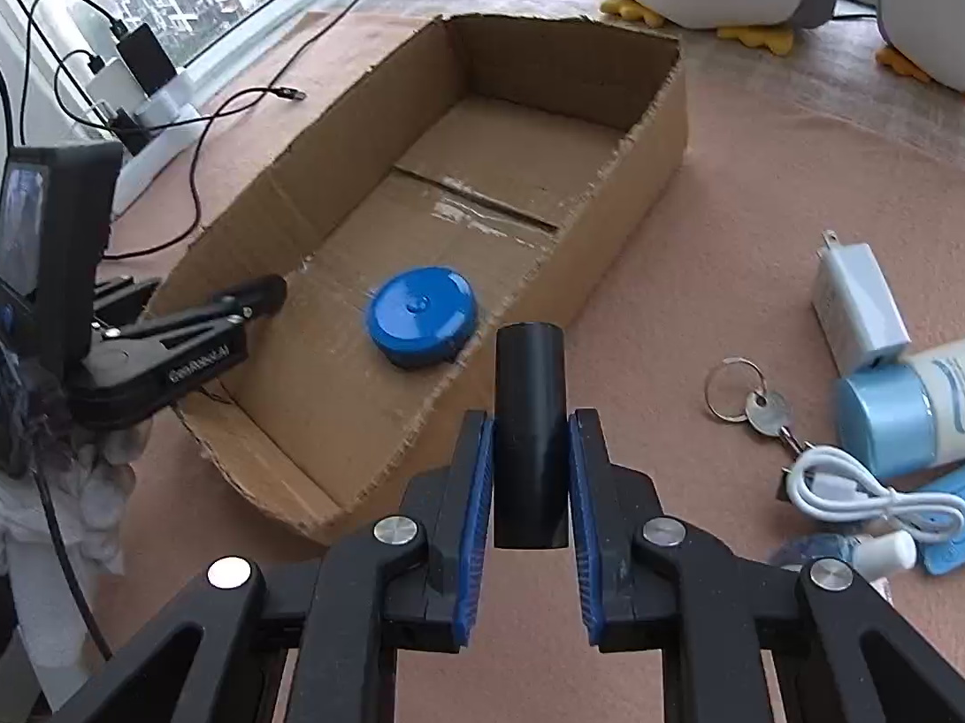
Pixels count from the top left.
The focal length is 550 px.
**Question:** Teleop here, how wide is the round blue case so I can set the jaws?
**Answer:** Around 5.0 centimeters.

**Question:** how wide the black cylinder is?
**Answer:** Around 1.6 centimeters.

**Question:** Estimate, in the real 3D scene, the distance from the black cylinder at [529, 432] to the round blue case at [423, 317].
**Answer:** Around 12.9 centimeters.

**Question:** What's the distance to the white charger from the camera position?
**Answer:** Around 17.9 centimeters.

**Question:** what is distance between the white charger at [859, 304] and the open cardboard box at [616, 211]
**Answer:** Around 10.4 centimeters.

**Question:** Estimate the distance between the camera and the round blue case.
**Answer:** Around 23.3 centimeters.

